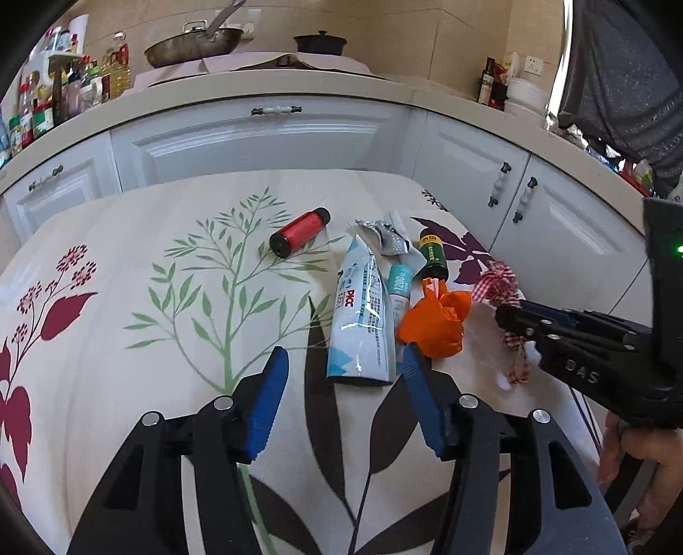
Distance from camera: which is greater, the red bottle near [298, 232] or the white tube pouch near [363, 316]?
The red bottle.

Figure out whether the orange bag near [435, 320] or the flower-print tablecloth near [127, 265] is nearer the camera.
The orange bag.

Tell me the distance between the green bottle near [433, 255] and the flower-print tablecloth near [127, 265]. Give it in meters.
About 0.286 meters.

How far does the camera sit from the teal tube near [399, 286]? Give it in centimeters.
About 19.3 centimeters.

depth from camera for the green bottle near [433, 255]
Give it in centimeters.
About 21.0 centimeters.

